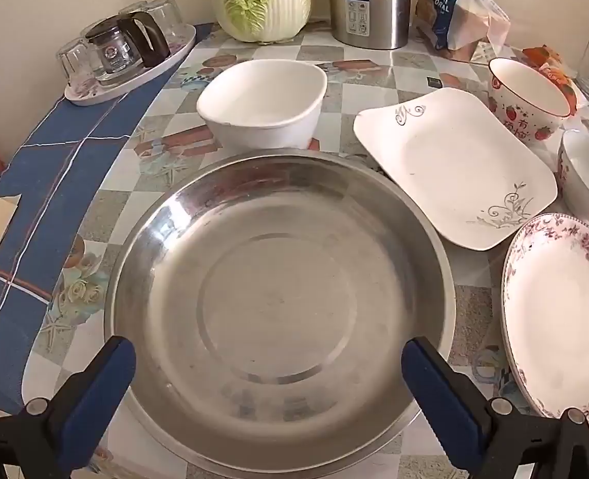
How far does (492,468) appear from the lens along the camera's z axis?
0.044m

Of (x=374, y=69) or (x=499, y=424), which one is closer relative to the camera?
(x=499, y=424)

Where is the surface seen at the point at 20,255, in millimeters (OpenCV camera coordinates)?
(-313, 16, 261)

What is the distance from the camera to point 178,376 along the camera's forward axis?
193mm

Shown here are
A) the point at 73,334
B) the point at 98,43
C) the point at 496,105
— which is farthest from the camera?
the point at 98,43

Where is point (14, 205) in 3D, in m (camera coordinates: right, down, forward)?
(-0.372, -0.050, 0.296)

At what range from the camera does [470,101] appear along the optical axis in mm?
283

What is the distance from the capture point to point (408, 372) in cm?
10.1

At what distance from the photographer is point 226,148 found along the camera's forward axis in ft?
0.919

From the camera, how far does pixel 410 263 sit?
8.43 inches

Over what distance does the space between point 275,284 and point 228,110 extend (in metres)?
0.184

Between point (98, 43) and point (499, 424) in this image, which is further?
point (98, 43)

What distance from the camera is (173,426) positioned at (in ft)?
0.508

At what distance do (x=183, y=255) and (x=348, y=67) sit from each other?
317 millimetres

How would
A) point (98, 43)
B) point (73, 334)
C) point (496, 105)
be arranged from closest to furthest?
point (73, 334)
point (496, 105)
point (98, 43)

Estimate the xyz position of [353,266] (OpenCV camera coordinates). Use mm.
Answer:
(43, 19, 228)

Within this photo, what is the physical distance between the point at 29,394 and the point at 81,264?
5.44 inches

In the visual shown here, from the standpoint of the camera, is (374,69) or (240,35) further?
(240,35)

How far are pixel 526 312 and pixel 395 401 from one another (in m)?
0.128

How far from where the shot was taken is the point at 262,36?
40.0cm

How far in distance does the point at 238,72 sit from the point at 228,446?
32.1 cm

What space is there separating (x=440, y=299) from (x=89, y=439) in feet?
0.630

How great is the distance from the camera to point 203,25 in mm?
513
